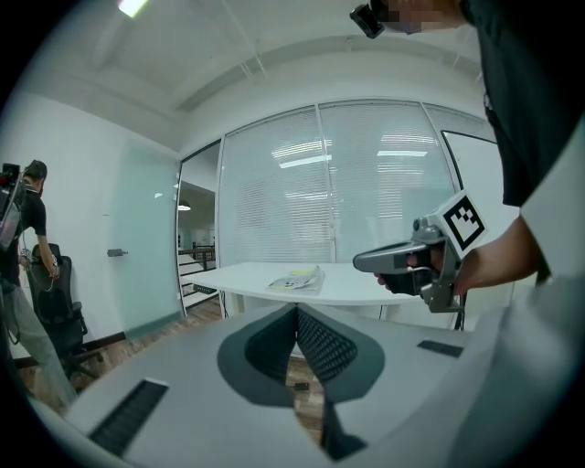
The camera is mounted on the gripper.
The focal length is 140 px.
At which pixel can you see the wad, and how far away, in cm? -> no wad in this image
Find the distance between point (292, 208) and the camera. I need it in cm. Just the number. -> 107.3
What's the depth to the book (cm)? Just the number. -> 56.5
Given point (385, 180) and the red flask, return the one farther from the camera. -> no red flask visible
